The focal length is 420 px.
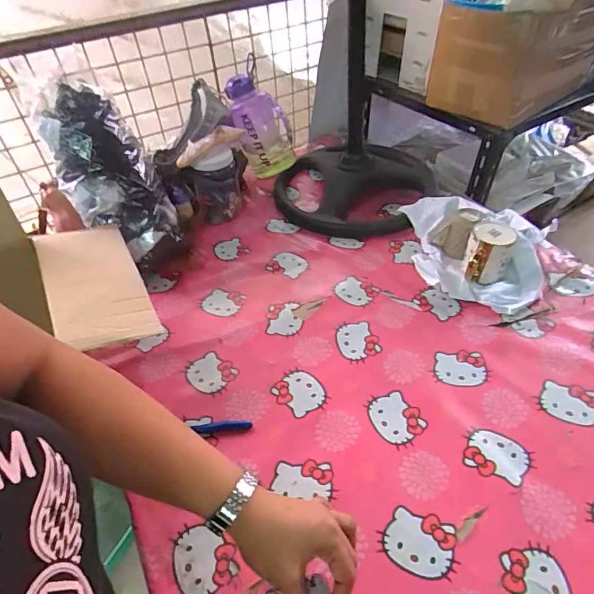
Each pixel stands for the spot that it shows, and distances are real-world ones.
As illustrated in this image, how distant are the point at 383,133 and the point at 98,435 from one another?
1.35 metres

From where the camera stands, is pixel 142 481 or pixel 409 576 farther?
pixel 409 576

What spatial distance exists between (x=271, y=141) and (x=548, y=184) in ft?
2.45

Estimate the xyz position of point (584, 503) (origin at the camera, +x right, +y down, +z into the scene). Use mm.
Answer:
(359, 258, 526)

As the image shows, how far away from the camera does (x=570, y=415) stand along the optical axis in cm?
61.1

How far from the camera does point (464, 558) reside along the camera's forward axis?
1.619 ft

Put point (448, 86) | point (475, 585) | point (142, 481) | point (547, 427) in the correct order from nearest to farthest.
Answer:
1. point (142, 481)
2. point (475, 585)
3. point (547, 427)
4. point (448, 86)

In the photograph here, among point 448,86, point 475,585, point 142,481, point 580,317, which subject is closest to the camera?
point 142,481

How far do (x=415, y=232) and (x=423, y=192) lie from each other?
15.7 centimetres

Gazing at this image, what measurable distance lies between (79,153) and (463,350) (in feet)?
2.49

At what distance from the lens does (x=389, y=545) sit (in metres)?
0.51

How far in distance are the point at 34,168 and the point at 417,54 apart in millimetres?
920

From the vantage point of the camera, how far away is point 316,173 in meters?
1.13

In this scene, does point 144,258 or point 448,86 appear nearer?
point 144,258

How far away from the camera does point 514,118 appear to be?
89.0 cm

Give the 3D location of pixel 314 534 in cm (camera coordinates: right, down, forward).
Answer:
(1.5, 20.2, 35.9)

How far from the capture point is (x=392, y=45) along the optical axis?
1.12m

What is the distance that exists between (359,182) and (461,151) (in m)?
0.43

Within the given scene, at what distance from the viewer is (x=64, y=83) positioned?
2.494 ft

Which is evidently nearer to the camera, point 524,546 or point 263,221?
point 524,546

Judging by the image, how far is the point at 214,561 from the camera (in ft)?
1.67

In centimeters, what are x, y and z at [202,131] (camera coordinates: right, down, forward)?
(-20.6, -36.1, 92.0)

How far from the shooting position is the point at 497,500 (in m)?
0.54
